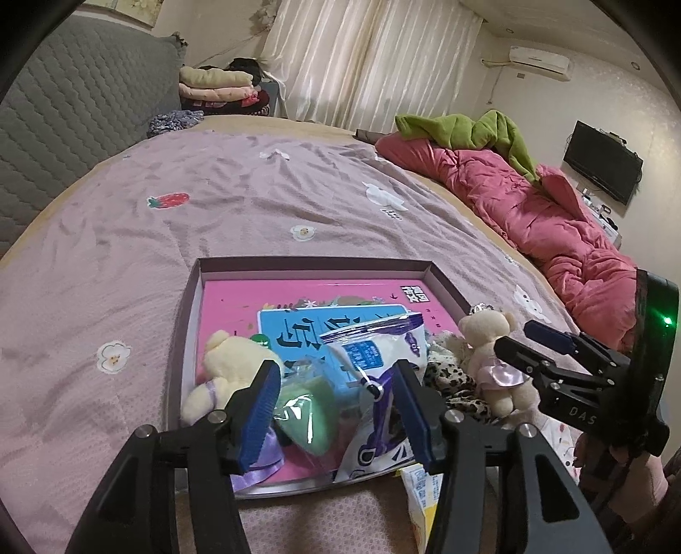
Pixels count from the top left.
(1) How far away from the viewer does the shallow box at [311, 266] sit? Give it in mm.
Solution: approx. 300 millimetres
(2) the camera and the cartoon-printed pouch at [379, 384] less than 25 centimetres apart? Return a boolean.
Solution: true
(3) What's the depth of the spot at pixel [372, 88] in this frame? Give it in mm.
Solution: approx. 2048 millimetres
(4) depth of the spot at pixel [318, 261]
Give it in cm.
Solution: approx. 30 centimetres
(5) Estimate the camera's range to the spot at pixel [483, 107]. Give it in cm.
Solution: approx. 227 centimetres
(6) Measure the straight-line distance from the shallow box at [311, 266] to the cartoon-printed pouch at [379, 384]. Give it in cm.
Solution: approx. 19 centimetres
